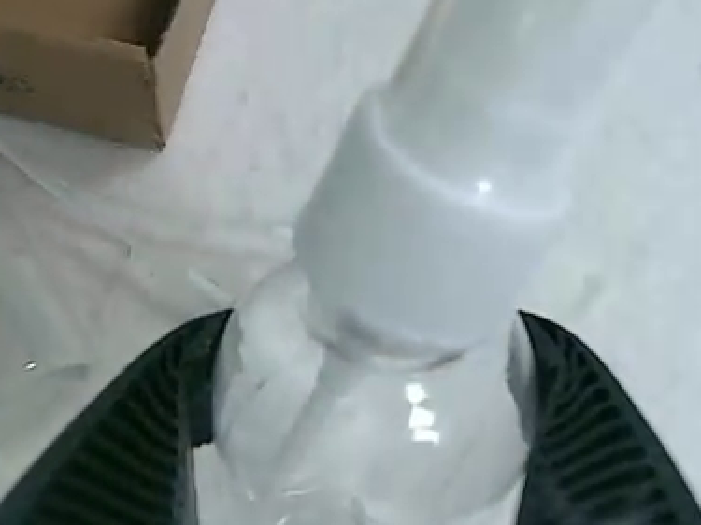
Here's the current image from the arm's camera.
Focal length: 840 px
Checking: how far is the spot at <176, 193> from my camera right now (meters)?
0.262 m
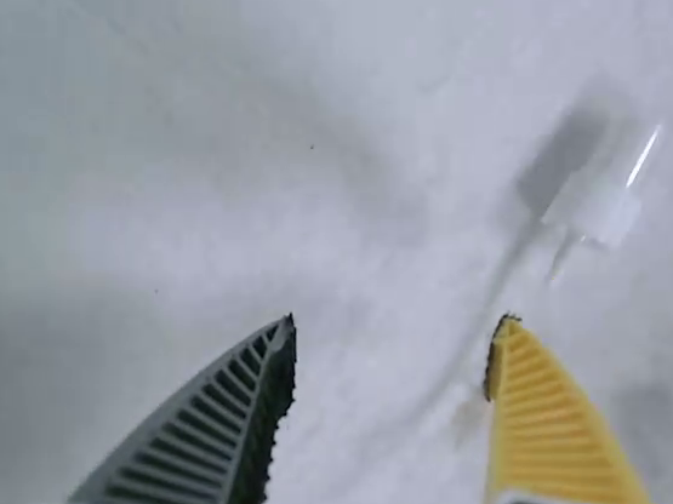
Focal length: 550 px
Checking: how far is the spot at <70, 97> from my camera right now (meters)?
0.167 m
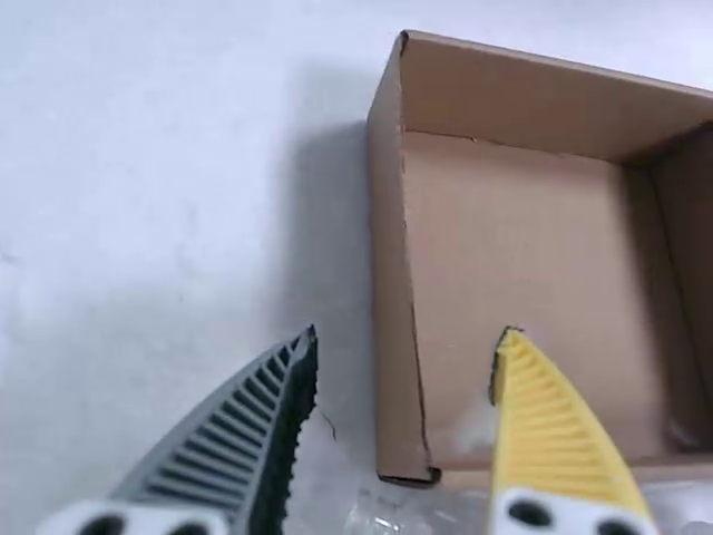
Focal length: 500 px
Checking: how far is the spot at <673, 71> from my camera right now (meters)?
0.316 m
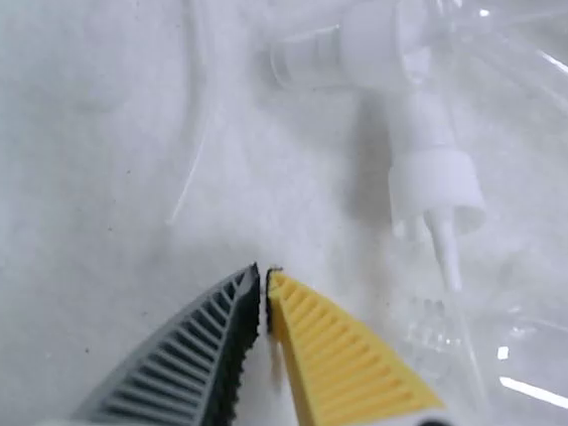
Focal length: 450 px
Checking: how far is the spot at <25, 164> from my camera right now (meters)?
0.159 m
